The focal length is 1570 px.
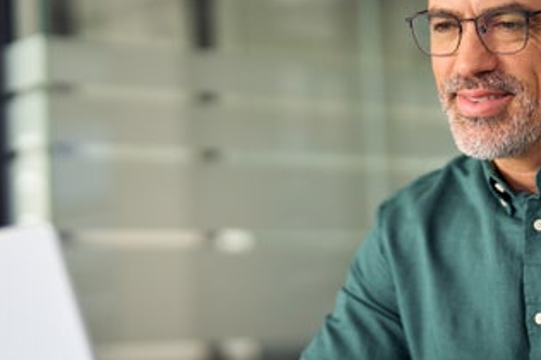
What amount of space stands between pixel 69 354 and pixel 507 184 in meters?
0.96

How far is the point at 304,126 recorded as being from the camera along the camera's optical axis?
3.58 metres

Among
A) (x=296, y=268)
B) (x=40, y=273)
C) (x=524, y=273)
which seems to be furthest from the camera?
(x=296, y=268)

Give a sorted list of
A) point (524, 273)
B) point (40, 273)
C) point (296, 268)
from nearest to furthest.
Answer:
point (40, 273) → point (524, 273) → point (296, 268)

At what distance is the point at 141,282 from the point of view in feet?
11.9

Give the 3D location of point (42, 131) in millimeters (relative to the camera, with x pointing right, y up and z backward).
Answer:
(-527, 113, -3693)

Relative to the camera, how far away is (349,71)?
355 cm

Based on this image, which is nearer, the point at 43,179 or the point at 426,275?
the point at 426,275

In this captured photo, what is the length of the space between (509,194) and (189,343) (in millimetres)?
1867

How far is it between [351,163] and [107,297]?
637mm

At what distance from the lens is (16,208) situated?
377 centimetres

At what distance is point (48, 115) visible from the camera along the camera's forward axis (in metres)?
3.69

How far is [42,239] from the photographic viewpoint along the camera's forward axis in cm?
99

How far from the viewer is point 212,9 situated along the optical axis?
3675 millimetres

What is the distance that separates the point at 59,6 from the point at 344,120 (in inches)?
29.2

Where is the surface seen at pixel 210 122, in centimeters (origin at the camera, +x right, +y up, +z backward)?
(-14, 13, -362)

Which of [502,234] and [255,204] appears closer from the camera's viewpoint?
[502,234]

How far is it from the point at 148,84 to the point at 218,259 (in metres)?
0.43

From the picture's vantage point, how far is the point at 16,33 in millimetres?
3826

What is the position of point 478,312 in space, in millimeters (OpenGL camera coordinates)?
(239, -153, -1797)

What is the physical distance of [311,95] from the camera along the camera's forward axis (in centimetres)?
358

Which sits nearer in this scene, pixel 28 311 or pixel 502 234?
pixel 28 311

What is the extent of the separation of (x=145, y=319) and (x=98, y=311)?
108 millimetres
